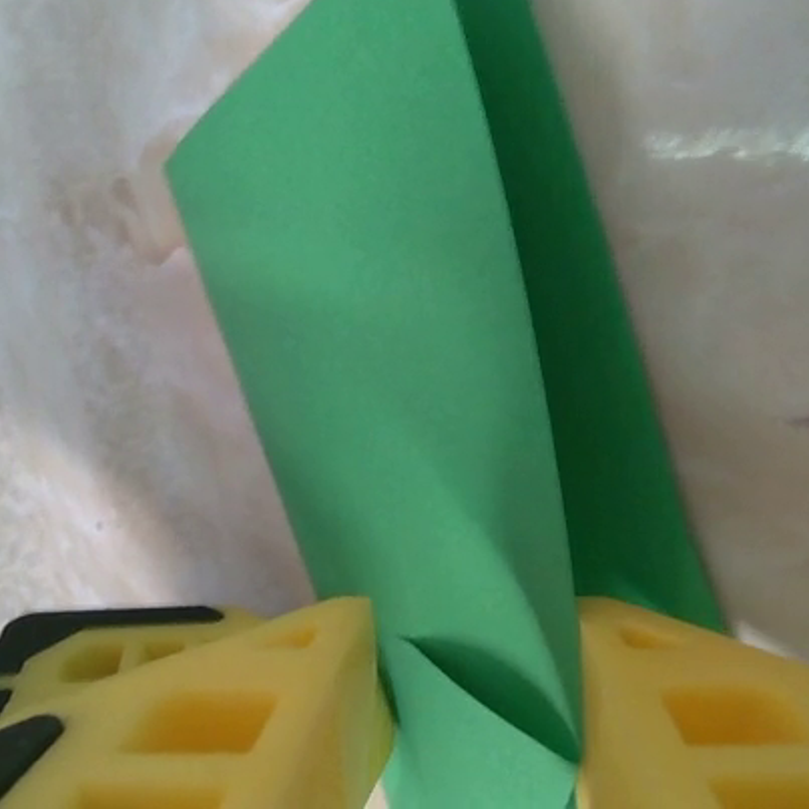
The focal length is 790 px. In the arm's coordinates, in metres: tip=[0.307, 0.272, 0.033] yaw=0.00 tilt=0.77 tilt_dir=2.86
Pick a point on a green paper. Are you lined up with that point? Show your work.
Green paper: at (338, 185)
Where the gripper would land, going straight down: (582, 559)
Offset right in the picture ~ -0.036 m
Offset up in the picture ~ 0.050 m
Picture right, in the arm's axes = (cos(yaw), sin(yaw)) = (cos(0.00), sin(0.00)) = (1.000, 0.000)
Picture up, in the arm's axes = (-sin(yaw), cos(yaw)) = (0.000, 1.000)
Move = offset right * picture right + offset up * picture up = -0.036 * (1.000, 0.000) + 0.050 * (0.000, 1.000) = (-0.036, 0.050) m
Target = tip + move = (0.307, 0.272) + (-0.036, 0.050) = (0.271, 0.322) m
Distance to move = sqrt((-0.036)**2 + 0.050**2) = 0.062 m
Lined up (within 0.02 m)? 0.062 >= 0.02, so no
